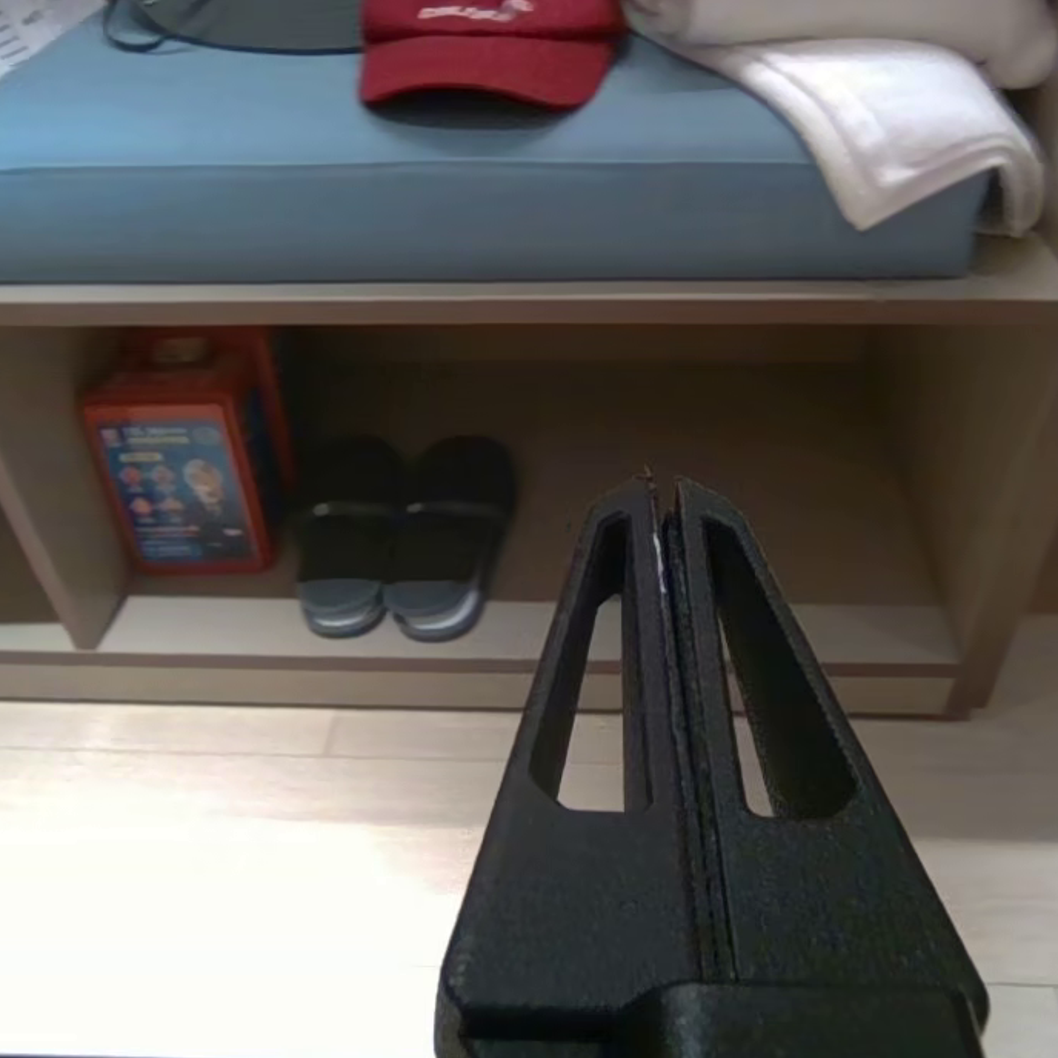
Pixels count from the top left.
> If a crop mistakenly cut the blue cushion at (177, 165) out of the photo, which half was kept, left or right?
right
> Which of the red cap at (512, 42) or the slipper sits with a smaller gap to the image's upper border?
the red cap
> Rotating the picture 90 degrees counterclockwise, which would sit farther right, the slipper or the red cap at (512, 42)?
the slipper
